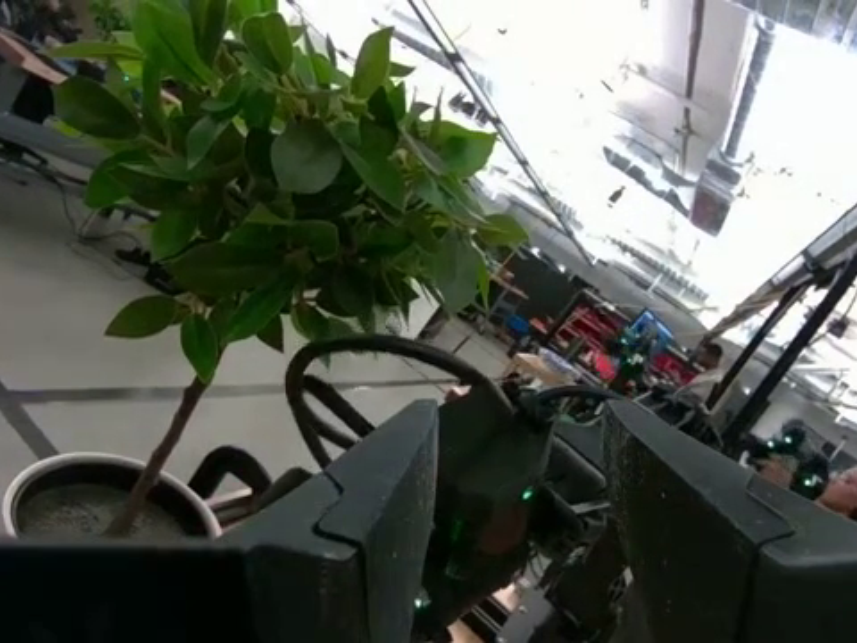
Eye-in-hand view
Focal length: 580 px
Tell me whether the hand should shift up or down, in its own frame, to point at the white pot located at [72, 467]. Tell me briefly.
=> Move down.
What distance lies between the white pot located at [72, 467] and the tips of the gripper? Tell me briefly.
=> Distance from the fingertips to the white pot: 40.5 centimeters.
